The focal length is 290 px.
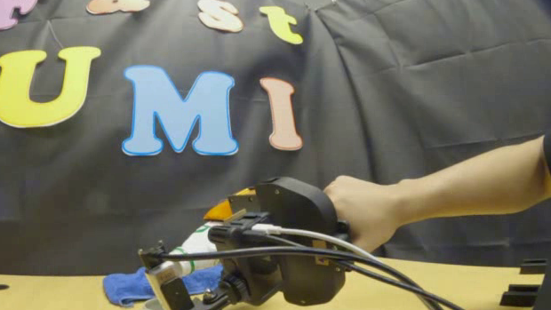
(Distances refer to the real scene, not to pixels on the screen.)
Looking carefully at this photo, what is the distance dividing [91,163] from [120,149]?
95 mm

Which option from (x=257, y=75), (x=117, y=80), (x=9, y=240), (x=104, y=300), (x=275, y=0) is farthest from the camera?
(x=275, y=0)

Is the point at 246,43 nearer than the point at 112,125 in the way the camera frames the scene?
No

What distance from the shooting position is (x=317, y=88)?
46.43 inches

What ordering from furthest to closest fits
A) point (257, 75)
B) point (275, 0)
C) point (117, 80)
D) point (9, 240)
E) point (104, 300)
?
point (275, 0) > point (257, 75) > point (117, 80) > point (9, 240) > point (104, 300)

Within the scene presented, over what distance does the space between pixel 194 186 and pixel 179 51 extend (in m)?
0.524

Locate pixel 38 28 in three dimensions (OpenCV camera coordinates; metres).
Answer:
(-0.746, -0.555, 0.652)

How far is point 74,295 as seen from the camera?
42.2 cm

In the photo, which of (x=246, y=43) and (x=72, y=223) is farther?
(x=246, y=43)

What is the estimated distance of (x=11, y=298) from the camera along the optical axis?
1.046ft

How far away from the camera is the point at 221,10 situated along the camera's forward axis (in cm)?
106.3

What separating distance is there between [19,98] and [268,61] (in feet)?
2.909

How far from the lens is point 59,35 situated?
68.8 cm

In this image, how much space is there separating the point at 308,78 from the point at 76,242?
108.4cm

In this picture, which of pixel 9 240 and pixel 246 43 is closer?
pixel 9 240

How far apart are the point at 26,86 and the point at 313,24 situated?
1272 millimetres

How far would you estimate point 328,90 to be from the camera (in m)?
1.167

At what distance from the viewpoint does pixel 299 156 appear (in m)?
1.037

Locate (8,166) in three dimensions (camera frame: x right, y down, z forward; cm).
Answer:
(-70.5, 0.7, 52.7)

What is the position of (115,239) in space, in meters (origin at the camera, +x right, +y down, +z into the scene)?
(-0.421, 0.256, 0.653)

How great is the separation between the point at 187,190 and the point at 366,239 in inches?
24.63

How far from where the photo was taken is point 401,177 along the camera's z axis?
977 mm

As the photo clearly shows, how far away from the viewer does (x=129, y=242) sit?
67.1cm
